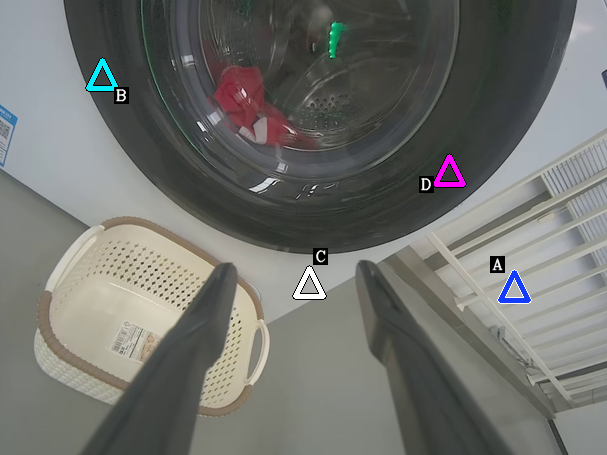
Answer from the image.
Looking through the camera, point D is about 342 mm away.
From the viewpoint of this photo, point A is 1543 mm away.
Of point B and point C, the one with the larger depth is point C.
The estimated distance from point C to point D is 284 mm.
